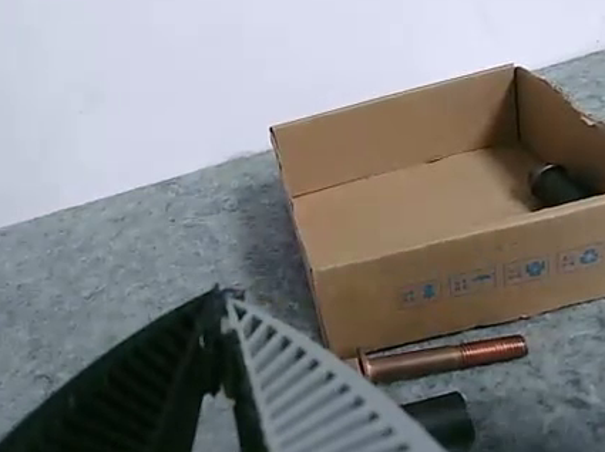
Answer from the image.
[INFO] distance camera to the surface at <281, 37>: 43.4 centimetres
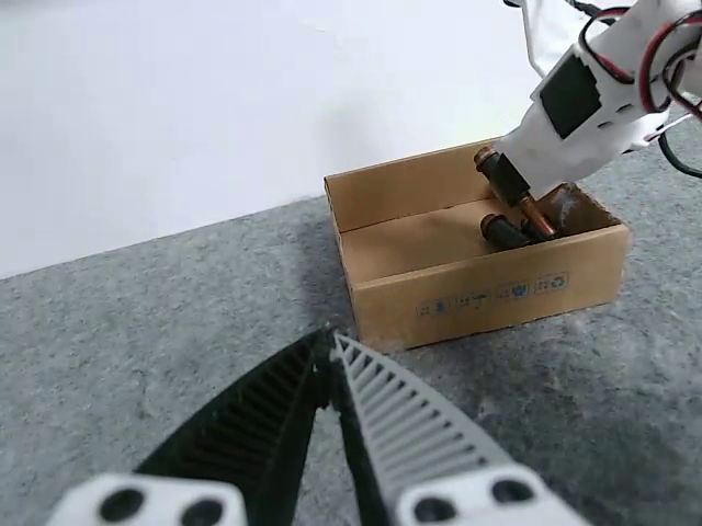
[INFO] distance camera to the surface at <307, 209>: 45.5 centimetres
